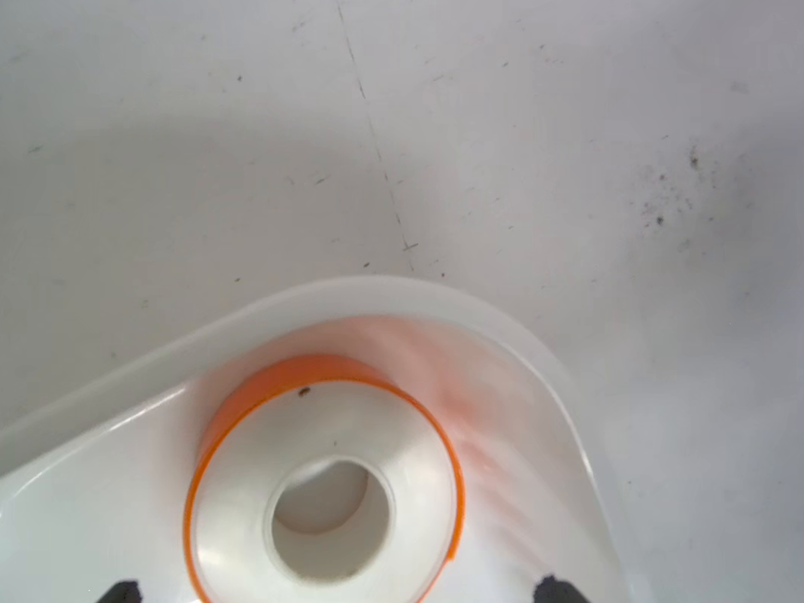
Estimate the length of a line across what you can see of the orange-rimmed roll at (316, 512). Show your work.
Physical span ≈ 7.1 cm
Opposite edges: (202, 436), (430, 587)
Apparent span = √((430 - 202)² + (587 - 436)²) = 273 px
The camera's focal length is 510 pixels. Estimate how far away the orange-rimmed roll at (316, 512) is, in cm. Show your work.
Depth = focal length × physical span / apparent span = 510 × 7.1 / 273 = 13.3 cm
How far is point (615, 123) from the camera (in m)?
0.159
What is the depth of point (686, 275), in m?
0.173
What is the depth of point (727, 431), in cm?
18.6
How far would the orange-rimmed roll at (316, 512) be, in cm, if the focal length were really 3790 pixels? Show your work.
Depth = focal length × physical span / apparent span = 3790 × 7.1 / 273 = 98.6 cm
